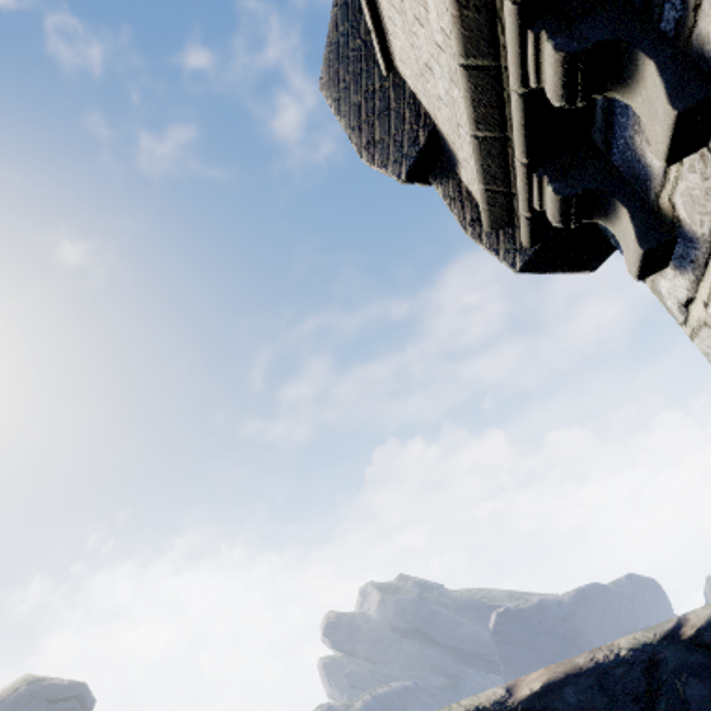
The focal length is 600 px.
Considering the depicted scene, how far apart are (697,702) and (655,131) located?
253cm

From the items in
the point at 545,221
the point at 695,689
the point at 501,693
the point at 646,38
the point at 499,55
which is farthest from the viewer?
the point at 545,221

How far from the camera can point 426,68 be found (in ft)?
15.2

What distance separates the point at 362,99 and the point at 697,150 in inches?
142

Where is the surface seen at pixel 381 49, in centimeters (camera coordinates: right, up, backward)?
(14, 244, -538)

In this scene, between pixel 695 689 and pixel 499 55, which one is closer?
pixel 695 689

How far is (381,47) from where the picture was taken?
5357 mm

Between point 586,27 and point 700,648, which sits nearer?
point 700,648

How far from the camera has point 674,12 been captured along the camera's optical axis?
277 centimetres

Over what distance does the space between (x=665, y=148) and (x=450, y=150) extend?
8.00 feet

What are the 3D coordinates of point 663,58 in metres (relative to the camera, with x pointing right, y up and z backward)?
(1.22, 1.17, -2.83)

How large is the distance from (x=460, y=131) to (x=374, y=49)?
5.54 feet

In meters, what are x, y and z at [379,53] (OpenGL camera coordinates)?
(0.13, 2.43, -5.42)

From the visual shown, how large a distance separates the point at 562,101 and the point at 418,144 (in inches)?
86.7

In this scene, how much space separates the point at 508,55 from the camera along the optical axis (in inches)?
131

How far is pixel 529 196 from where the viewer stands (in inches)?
166

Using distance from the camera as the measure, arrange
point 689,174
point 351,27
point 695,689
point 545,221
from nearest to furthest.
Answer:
point 695,689, point 689,174, point 545,221, point 351,27

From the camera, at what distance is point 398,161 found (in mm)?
5550

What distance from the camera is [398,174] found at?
5554 mm

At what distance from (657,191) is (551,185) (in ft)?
1.94

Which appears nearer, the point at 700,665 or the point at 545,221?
the point at 700,665

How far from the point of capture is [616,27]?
2971 mm

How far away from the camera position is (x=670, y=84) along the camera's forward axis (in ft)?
9.10
